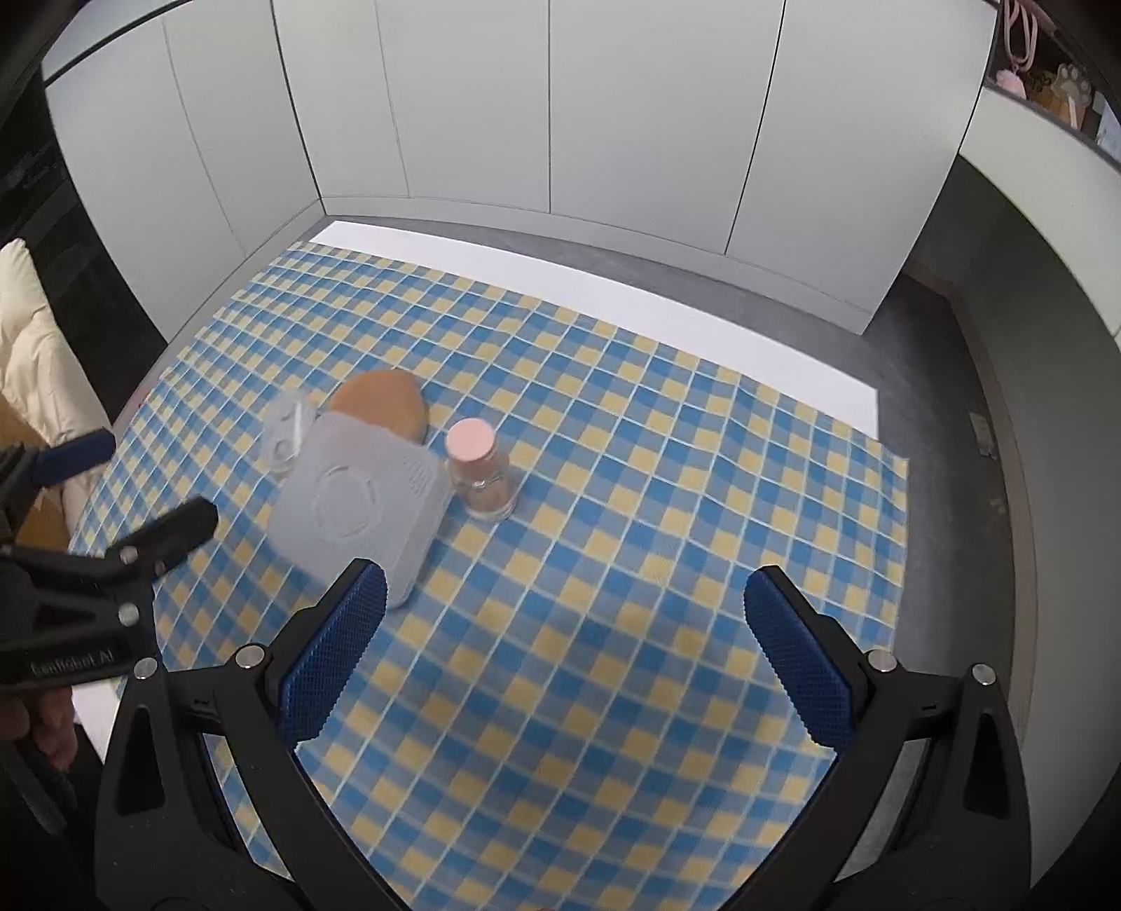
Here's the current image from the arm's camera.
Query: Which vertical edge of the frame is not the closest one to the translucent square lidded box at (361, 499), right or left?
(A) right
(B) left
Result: A
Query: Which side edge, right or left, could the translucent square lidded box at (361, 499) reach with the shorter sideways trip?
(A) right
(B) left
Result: B
